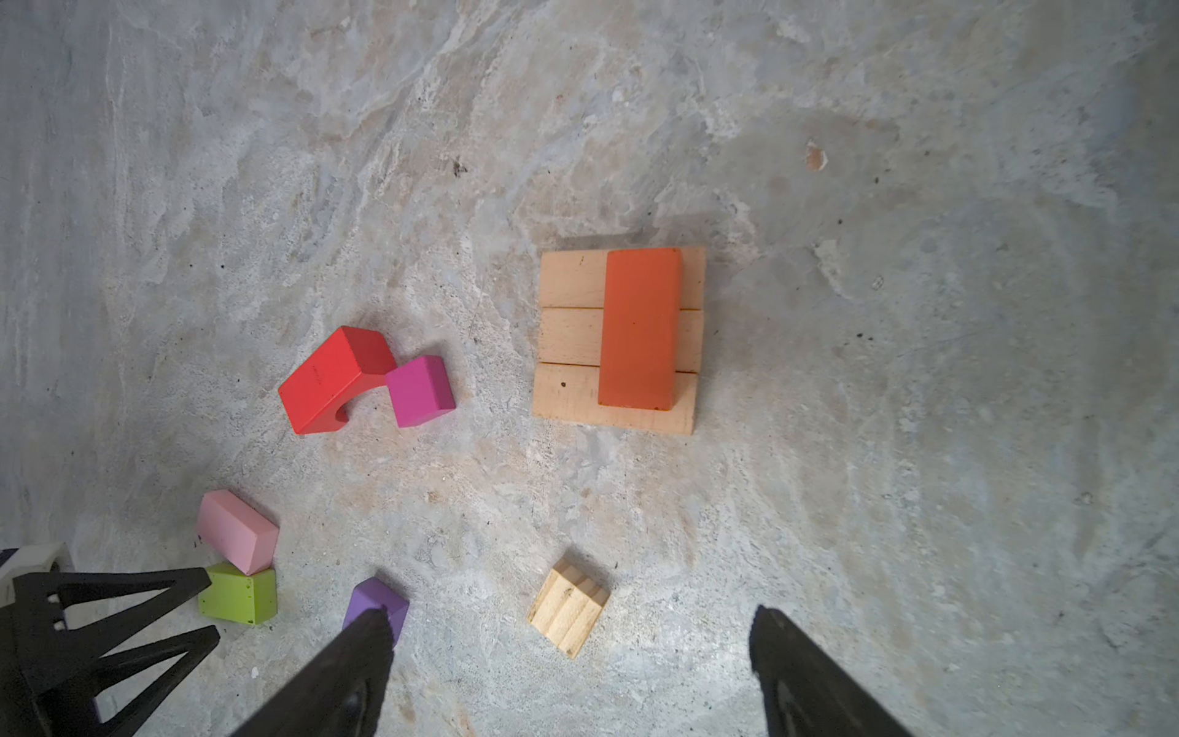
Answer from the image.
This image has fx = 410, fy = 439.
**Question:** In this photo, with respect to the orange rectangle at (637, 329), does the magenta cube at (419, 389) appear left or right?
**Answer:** left

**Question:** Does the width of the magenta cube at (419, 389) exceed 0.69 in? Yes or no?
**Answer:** yes

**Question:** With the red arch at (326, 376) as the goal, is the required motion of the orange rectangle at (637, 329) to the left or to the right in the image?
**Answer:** left

